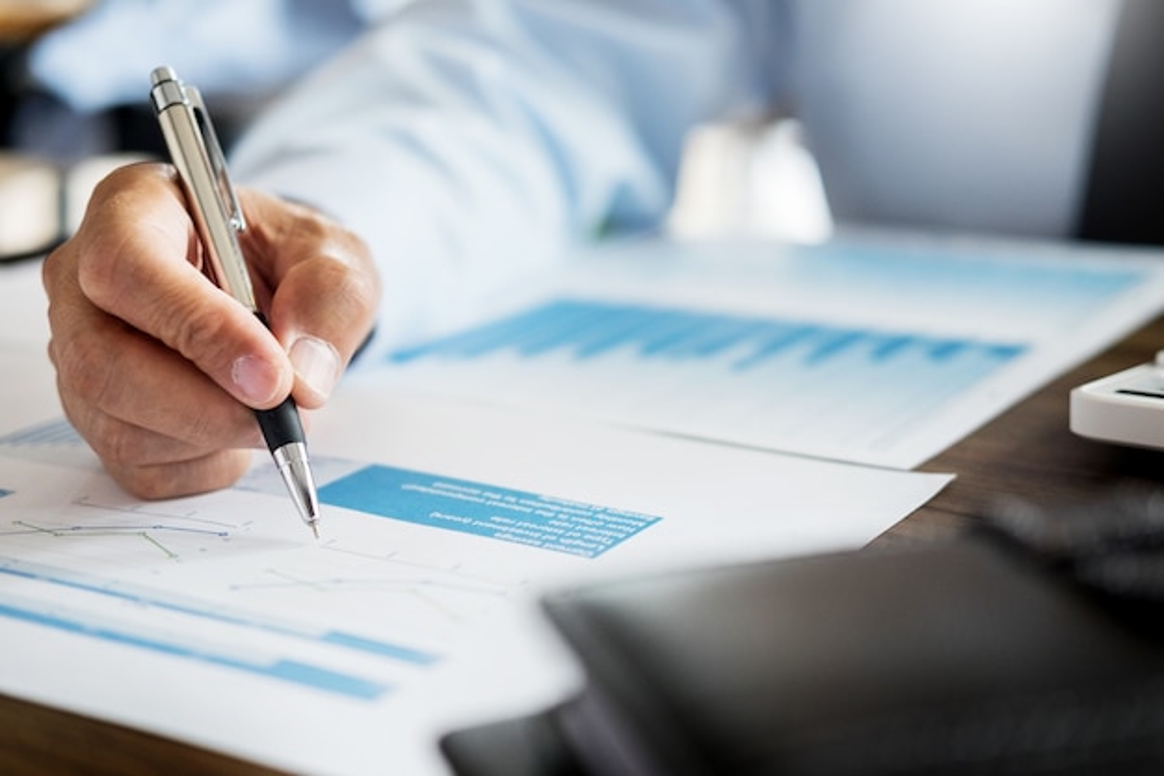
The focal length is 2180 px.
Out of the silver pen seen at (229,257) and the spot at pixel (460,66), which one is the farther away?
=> the spot at pixel (460,66)
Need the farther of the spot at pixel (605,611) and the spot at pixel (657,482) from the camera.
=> the spot at pixel (657,482)
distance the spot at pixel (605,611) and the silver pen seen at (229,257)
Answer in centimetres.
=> 22.2 centimetres
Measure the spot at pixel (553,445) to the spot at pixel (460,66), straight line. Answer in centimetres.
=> 30.5 centimetres
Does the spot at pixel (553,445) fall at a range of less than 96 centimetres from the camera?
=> yes
